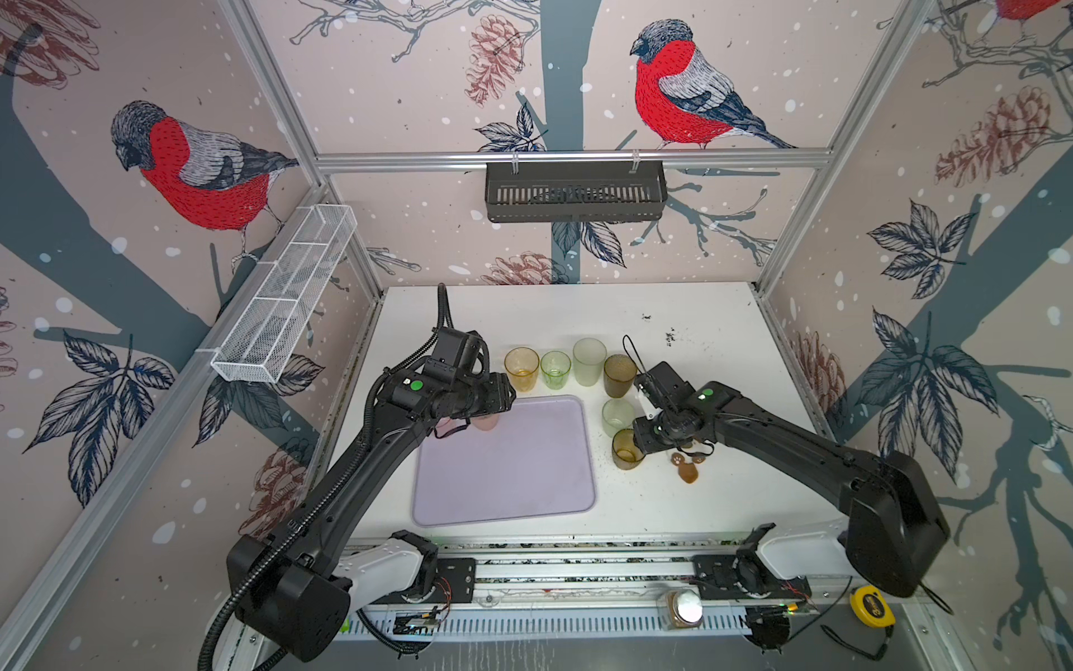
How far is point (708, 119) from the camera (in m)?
0.91
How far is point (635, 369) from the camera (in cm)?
93.3
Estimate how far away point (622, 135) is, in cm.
93.5
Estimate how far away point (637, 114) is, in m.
0.90
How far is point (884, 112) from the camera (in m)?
0.83
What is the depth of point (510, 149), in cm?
95.4
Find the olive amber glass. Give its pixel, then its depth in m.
(626, 454), 0.898 m
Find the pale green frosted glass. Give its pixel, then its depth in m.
(589, 353), 0.949 m
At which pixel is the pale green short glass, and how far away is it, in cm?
(617, 414), 93.6 cm
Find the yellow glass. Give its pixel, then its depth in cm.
(521, 362), 98.0 cm
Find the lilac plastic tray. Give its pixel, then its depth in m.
(538, 459), 0.891 m
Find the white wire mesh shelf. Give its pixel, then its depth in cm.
(250, 354), 69.7 cm
